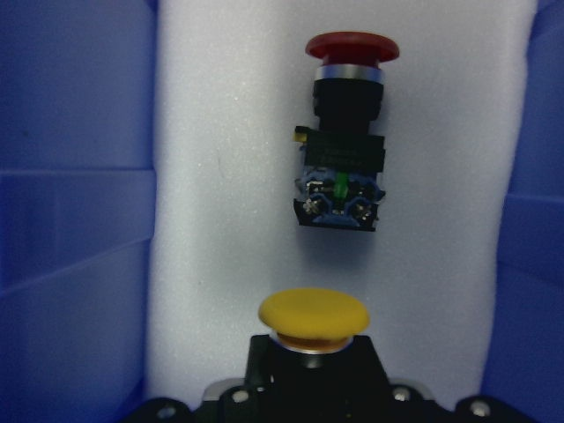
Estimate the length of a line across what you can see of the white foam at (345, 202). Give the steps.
Real size ≈ 16.6 cm
Edges: (158, 196), (500, 208)
Apparent size = √((500 − 158)² + (208 − 196)²) = 342 px
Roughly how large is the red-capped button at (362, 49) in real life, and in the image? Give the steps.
Real size ≈ 3.7 cm
Edges: (306, 46), (398, 51)
Apparent size = √((398 − 306)² + (51 − 46)²) = 92 px
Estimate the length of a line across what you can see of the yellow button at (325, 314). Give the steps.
Real size ≈ 3.8 cm
Edges: (259, 311), (368, 316)
Apparent size = √((368 − 259)² + (316 − 311)²) = 109 px
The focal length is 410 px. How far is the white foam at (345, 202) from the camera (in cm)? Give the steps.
Depth = focal length × real size ÷ apparent size = 410 × 16.6 ÷ 342 = 19.9 cm
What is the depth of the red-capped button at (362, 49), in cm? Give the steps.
Depth = focal length × real size ÷ apparent size = 410 × 3.7 ÷ 92 = 16.5 cm
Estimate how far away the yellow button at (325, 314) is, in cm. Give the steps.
Depth = focal length × real size ÷ apparent size = 410 × 3.8 ÷ 109 = 14.3 cm
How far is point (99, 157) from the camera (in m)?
0.146
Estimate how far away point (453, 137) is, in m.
0.195
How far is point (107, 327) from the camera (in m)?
0.162
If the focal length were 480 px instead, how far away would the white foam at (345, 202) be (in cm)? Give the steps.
Depth = focal length × real size ÷ apparent size = 480 × 16.6 ÷ 342 = 23.3 cm
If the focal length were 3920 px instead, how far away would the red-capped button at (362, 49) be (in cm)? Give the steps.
Depth = focal length × real size ÷ apparent size = 3920 × 3.7 ÷ 92 = 157.7 cm
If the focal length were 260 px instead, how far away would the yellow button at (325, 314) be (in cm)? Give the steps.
Depth = focal length × real size ÷ apparent size = 260 × 3.8 ÷ 109 = 9.1 cm
